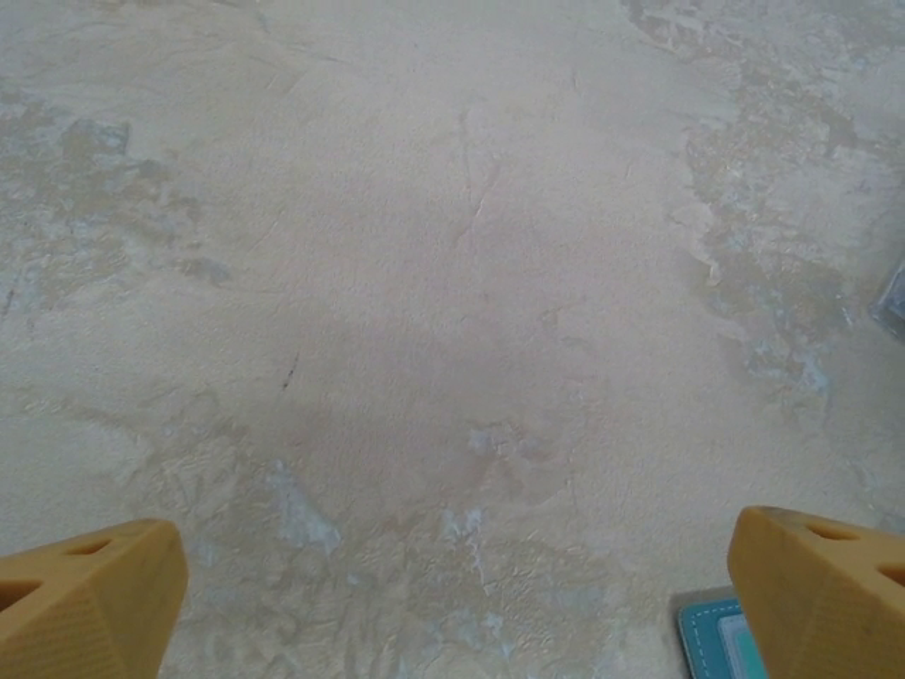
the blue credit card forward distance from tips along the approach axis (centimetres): 5
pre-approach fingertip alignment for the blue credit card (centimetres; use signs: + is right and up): (9, -11)
